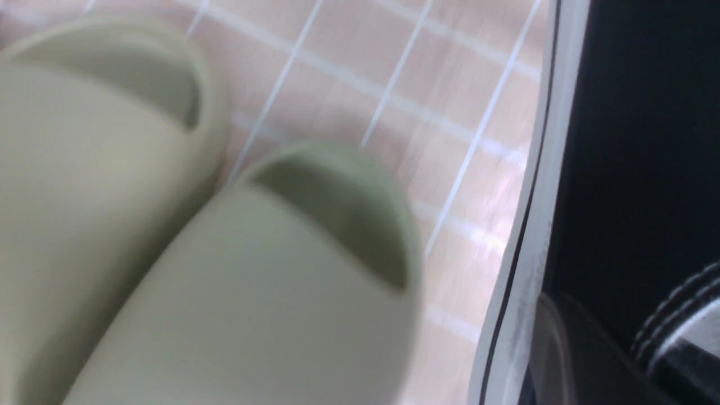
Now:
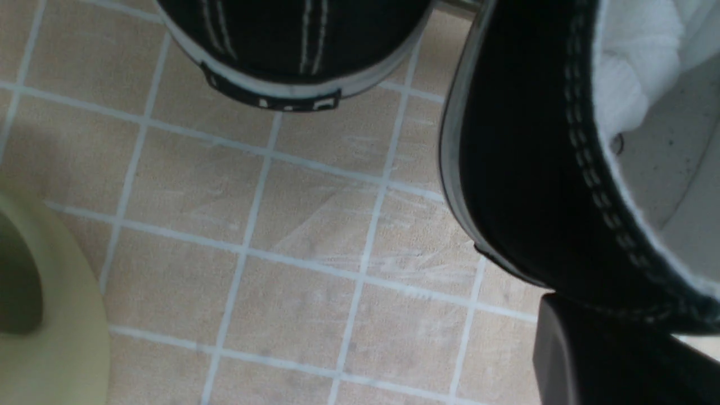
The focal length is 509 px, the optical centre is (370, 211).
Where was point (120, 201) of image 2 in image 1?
[444, 202]
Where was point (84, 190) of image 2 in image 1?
[418, 188]
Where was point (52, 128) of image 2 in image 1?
[402, 135]
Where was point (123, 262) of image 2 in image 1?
[438, 251]
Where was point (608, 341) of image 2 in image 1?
on the gripper
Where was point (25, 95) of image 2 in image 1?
[386, 106]
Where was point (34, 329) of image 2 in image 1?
[403, 287]
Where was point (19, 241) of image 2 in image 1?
[387, 217]
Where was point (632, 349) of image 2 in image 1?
on the gripper
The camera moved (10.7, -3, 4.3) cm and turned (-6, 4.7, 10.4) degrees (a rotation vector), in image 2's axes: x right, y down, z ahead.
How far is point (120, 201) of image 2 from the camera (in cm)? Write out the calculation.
In image 1: (444, 202)
Lens distortion: small
Without the rotation = (444, 202) rotated by (6, -4.7, -10.4) degrees = (395, 139)
Disparity in x = 395 - 120 = 275 px
Pixels from centre = 395 - 370 = 25 px
Depth = (focal length * move right - pixels from centre * move ahead) / disparity = (509 * 10.7 - 25 * 4.3) / 275 = (5446.3 - 107.5) / 275 = 5338.8 / 275 = 19.4 cm
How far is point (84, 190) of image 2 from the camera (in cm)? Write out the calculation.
In image 1: (418, 188)
Lens distortion: small
Without the rotation = (418, 188) rotated by (6, -4.7, -10.4) degrees = (367, 130)
Disparity in x = 367 - 84 = 283 px
Pixels from centre = 367 - 370 = -3 px
Depth = (focal length * move right - pixels from centre * move ahead) / disparity = (509 * 10.7 - (-3) * 4.3) / 283 = (5446.3 - (-12.9)) / 283 = 5459.2 / 283 = 19.3 cm
